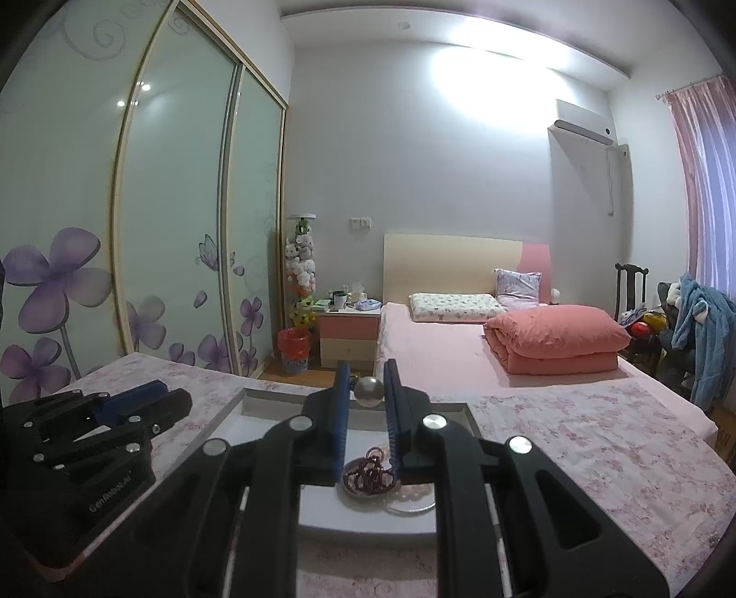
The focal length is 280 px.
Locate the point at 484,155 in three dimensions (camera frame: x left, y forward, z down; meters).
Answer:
(-0.998, 2.025, -1.230)

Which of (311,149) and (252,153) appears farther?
(311,149)

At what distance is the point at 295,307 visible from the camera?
7.365 ft

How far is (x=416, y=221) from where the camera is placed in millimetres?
2186

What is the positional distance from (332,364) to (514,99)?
2.884 meters

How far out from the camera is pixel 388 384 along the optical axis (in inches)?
4.02

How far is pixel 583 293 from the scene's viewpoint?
212.7 centimetres

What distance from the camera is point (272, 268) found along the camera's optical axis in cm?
219.7

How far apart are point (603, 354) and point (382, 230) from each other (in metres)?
1.797

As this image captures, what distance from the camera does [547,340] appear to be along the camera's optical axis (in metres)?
1.017

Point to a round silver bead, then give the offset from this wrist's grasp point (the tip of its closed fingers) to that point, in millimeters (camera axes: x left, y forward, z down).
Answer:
(368, 391), offset (1, -16, 1)

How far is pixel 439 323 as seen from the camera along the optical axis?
1.801 metres

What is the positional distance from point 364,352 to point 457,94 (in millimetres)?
2364

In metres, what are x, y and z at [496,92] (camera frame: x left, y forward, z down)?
(-1.194, 1.875, -1.910)

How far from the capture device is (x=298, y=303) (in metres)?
2.181

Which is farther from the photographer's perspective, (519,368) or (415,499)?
(519,368)

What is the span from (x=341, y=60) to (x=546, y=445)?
2999mm

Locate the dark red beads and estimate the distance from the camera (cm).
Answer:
(372,474), 24.9 cm

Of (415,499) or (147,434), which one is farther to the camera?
(415,499)
